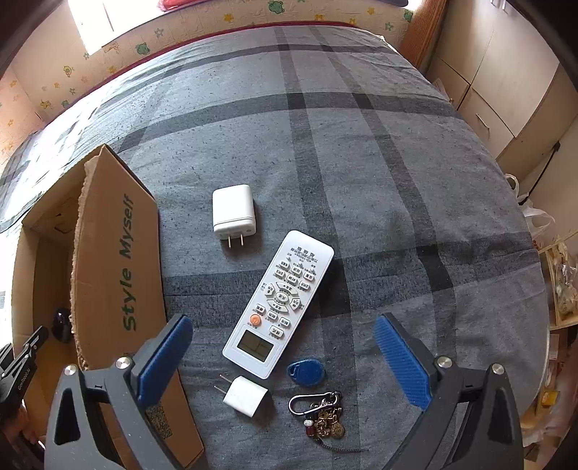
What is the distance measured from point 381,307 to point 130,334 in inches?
8.37

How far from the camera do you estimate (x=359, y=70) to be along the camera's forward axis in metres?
0.348

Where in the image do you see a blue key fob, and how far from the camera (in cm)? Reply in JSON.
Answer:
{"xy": [307, 372], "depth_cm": 17.3}

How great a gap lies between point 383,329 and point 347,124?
11.47 inches

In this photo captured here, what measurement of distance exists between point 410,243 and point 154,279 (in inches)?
10.46

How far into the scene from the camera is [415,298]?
187mm

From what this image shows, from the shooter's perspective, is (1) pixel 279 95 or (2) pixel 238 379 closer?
(2) pixel 238 379

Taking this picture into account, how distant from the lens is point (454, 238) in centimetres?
20.5

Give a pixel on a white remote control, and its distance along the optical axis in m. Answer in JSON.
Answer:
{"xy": [282, 300], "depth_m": 0.186}

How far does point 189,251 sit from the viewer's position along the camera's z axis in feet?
0.728

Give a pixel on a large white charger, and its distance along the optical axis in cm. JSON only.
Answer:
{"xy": [233, 209], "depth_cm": 21.6}

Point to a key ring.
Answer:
[321, 415]

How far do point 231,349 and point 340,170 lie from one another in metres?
0.225

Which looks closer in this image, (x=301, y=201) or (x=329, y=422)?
(x=329, y=422)

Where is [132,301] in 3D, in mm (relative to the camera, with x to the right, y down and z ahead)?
(-125, 41, 148)

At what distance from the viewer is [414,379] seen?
2.48 inches

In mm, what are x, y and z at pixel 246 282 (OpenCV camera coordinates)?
(-36, 30, 209)

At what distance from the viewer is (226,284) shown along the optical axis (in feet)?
0.686

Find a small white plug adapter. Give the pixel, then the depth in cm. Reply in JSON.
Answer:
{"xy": [245, 396], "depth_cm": 15.5}

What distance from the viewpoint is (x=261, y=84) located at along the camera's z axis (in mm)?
333

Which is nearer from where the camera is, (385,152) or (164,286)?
(164,286)

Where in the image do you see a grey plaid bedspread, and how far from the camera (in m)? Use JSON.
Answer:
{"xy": [361, 162], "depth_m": 0.250}

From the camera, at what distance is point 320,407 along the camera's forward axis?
0.525 ft
